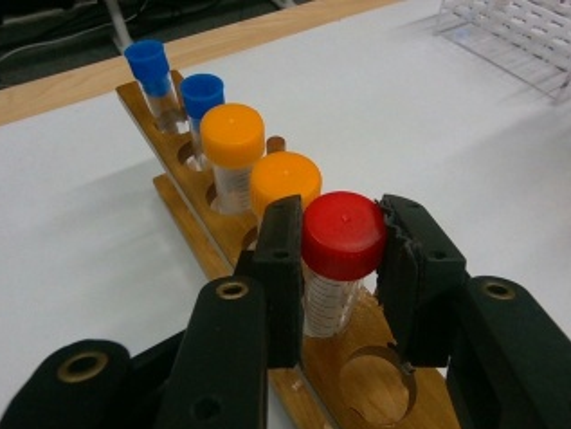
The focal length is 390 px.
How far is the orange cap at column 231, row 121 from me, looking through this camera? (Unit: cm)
About 12.9 centimeters
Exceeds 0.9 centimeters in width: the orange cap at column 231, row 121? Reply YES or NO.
YES
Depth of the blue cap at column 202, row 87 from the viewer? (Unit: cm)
About 15.0 centimeters
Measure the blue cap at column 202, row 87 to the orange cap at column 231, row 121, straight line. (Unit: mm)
About 32 millimeters
